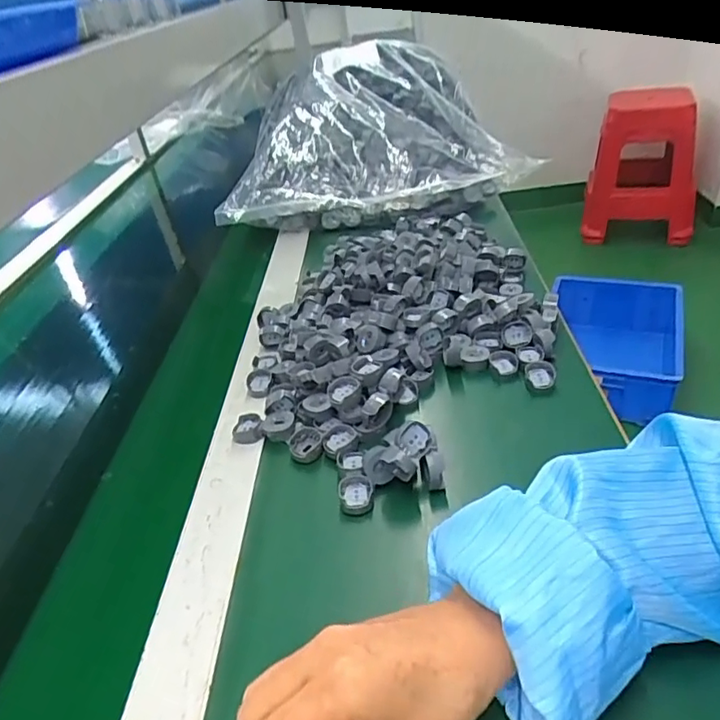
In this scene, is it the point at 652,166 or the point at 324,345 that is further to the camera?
the point at 652,166

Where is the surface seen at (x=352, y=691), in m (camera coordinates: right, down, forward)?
(-0.003, 0.145, 0.248)

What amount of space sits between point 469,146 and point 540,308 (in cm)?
39.5

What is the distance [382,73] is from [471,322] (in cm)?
60.8

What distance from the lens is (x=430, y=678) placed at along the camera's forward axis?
259mm

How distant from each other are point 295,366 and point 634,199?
2.030 metres

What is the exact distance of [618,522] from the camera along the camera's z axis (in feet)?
1.017

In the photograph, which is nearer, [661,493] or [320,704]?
[320,704]

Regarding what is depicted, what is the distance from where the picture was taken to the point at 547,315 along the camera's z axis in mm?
560

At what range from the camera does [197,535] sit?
419 millimetres

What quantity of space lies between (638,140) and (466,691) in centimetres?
219.5

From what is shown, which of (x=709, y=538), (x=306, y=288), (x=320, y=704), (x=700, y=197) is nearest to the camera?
(x=320, y=704)

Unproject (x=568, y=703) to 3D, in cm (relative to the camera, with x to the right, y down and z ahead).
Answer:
(8.9, 14.6, 24.1)

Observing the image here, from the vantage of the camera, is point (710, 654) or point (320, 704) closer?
point (320, 704)

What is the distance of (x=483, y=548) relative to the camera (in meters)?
0.292

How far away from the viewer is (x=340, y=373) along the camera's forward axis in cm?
51.5

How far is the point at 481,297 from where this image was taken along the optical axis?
1.891 ft

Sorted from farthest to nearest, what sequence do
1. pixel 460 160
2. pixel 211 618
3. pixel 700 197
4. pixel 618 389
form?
pixel 700 197 > pixel 618 389 > pixel 460 160 > pixel 211 618

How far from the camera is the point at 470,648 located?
0.270 metres

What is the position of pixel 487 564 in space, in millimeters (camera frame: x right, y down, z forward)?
(64, 102, 283)

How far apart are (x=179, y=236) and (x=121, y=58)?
2.326 ft

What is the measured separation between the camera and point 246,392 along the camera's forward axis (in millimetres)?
540

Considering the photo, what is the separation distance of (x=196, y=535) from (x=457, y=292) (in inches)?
13.97
